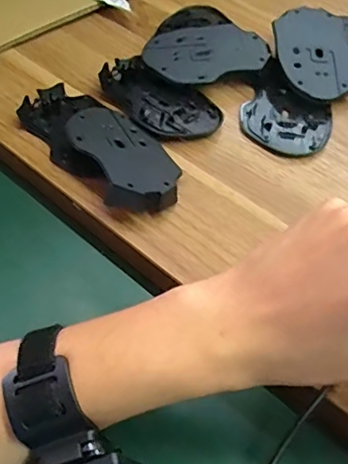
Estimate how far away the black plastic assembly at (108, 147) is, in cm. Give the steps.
Edge pixels: (26, 95), (169, 207)
Real span ≈ 14.4 cm
Apparent span = sqrt((169 - 26)^2 + (207 - 95)^2) = 182 px
Focal length ≈ 540 px
Distance = focal length * real span / apparent span = 540 * 14.4 / 182 = 42.7 cm
